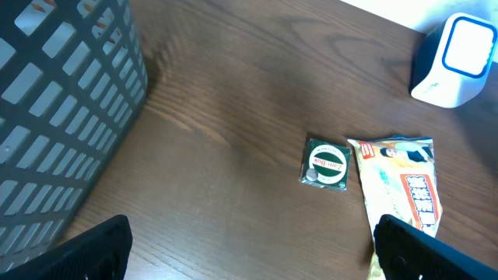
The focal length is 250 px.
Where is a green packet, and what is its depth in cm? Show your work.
Pixel: (325, 158)
Edge pixels: (303, 160), (348, 169)
Size in the image = √((348 - 303)² + (169 - 160)²) = 46 px
Actual size ≈ 6.5 cm
Distance from the camera = focal length · actual size / size in the image = 250 · 6.5 / 46 = 35.3 cm
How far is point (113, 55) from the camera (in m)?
0.229
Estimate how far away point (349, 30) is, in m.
0.466
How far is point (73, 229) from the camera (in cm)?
32.1
